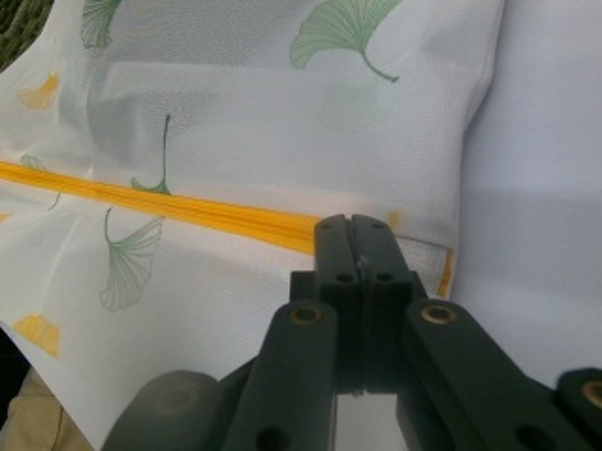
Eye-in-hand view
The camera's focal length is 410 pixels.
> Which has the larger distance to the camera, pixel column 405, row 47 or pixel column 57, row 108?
Pixel column 57, row 108
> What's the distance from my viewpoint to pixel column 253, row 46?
About 193 millimetres
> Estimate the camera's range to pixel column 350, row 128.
About 163 millimetres
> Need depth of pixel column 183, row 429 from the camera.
About 51 millimetres
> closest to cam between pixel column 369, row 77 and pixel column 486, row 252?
Pixel column 486, row 252
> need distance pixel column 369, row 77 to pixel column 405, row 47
About 18 millimetres
